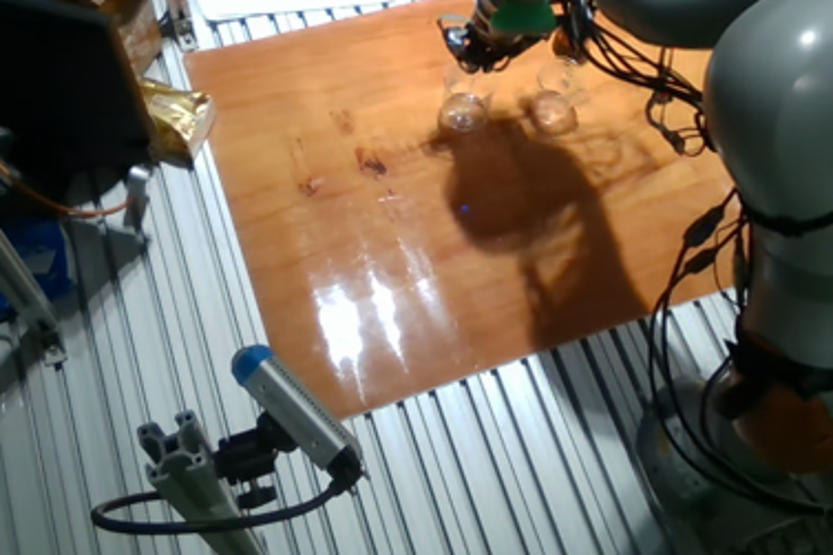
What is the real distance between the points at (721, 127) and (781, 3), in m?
0.106
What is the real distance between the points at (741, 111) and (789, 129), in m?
0.038
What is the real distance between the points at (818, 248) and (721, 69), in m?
0.189
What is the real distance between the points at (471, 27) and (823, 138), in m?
0.638
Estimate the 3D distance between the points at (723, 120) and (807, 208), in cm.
10.6
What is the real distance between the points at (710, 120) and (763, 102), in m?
0.061
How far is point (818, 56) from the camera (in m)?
0.738
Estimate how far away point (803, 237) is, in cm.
84.3
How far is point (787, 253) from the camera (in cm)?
87.1
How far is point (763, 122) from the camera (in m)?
0.754
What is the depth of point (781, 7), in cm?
77.5
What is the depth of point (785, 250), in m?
0.872
